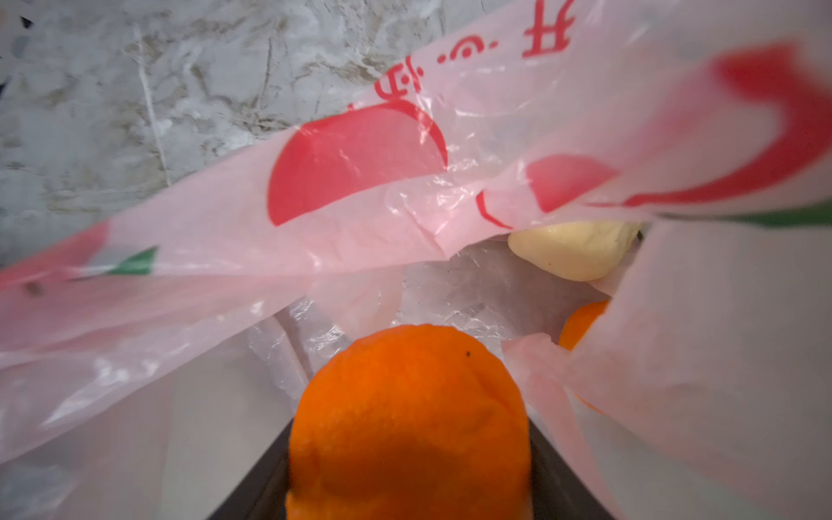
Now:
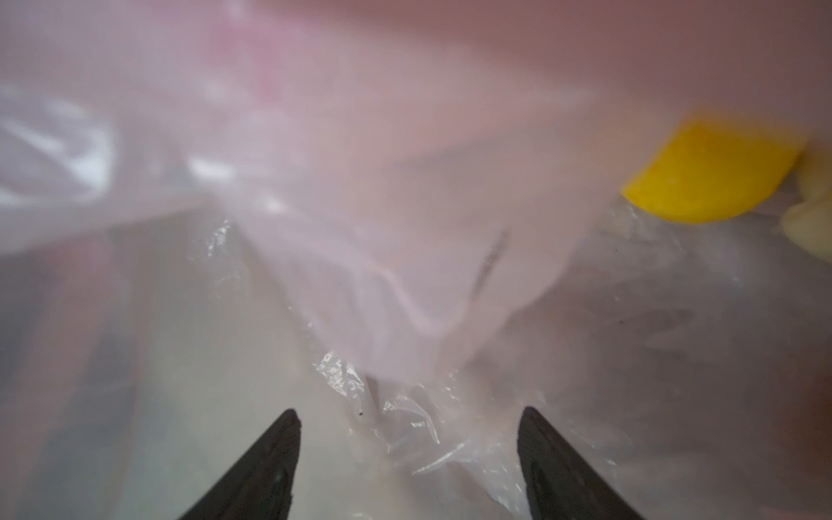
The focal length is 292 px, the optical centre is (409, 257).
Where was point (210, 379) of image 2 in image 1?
[157, 438]
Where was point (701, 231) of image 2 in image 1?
[477, 257]
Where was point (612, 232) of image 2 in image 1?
[437, 264]
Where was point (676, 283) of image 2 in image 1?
[470, 288]
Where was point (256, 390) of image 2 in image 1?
[205, 433]
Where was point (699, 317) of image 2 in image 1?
[483, 304]
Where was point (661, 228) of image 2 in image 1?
[459, 258]
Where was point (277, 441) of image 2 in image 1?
on the gripper
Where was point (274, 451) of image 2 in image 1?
on the gripper
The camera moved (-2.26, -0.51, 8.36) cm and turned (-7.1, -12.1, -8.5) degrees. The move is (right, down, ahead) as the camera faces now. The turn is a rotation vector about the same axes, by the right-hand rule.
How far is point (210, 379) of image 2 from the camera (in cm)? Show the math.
In image 1: (157, 438)
Lens distortion: small, but non-square pixels can throw off triangulation
Depth ≈ 22.1 cm
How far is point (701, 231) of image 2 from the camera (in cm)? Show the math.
In image 1: (477, 257)
Lens distortion: small
Without the rotation = (477, 257) rotated by (7.1, 12.1, 8.5) degrees = (549, 235)
Shift in x = 549 - 701 = -152 px
Pixels from centre = 549 - 409 = 140 px
Depth = (focal length * move right - pixels from centre * move ahead) / shift = (292 * (-2.26) - 140 * 8.36) / (-152) = (-659.92 - 1170.4) / (-152) = -1830.32 / (-152) = 12.0 cm
